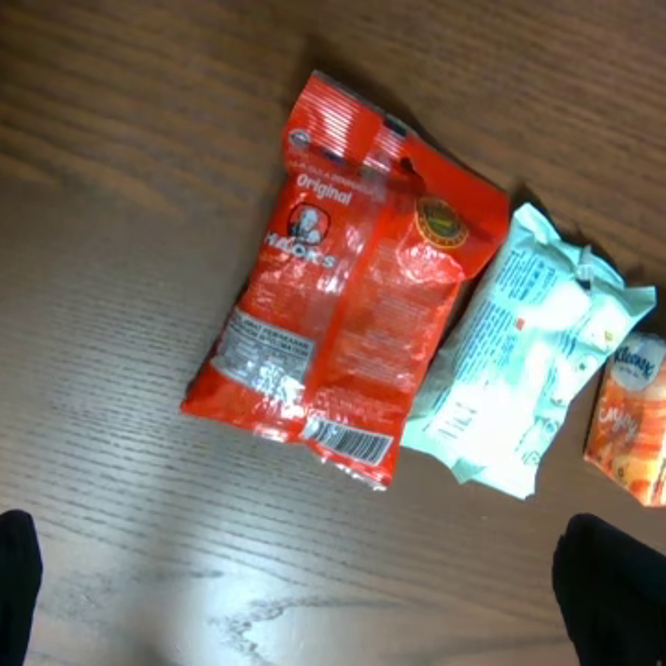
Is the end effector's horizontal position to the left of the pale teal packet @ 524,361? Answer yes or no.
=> Yes.
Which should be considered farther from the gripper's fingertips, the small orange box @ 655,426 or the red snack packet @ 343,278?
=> The small orange box.
